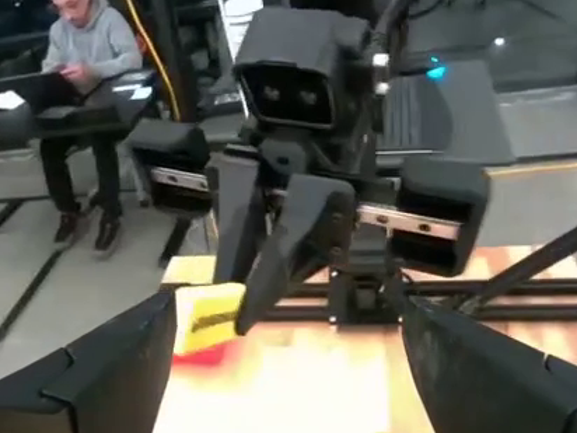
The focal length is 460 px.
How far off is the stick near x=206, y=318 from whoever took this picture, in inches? The depth is 7.1 in.
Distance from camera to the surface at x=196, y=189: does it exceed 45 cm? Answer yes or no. no
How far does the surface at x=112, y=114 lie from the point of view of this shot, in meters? Roughly 1.897 m.
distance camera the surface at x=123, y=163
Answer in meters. 2.969 m or so.
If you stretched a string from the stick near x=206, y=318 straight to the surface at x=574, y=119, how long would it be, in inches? My estimate is 136.0 in.
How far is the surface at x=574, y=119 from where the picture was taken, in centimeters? I'd say 304.2 cm.
